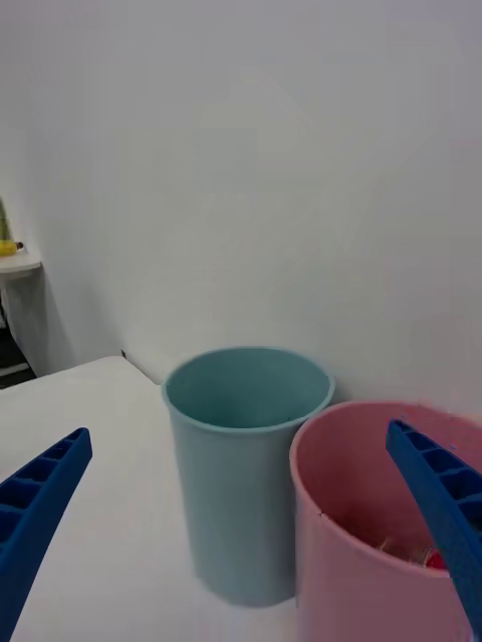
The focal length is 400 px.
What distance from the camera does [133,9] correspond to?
1.832 feet

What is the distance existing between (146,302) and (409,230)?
22.46 inches

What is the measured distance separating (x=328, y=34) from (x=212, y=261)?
0.301 m

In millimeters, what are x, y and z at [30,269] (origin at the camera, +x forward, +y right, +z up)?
(1609, -846, 225)

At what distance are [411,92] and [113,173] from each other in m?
0.605

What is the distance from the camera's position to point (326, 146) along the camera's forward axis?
0.364 metres

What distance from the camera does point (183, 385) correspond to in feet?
1.384

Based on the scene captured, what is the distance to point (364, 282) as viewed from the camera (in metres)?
0.370

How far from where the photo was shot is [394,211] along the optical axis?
329mm

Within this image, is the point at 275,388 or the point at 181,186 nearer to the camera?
the point at 275,388

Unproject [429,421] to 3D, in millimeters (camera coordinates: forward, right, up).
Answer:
(328, 161, -82)

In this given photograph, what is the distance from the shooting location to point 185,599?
40.7 centimetres

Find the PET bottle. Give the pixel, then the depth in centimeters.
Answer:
(427, 554), 36.3 centimeters

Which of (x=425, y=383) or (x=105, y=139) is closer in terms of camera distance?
(x=425, y=383)

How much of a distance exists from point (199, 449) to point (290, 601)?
0.681 feet

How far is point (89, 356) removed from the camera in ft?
4.145

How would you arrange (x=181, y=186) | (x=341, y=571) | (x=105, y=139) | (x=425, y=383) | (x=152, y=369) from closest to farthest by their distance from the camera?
(x=341, y=571) → (x=425, y=383) → (x=181, y=186) → (x=105, y=139) → (x=152, y=369)

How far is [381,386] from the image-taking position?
0.384 metres
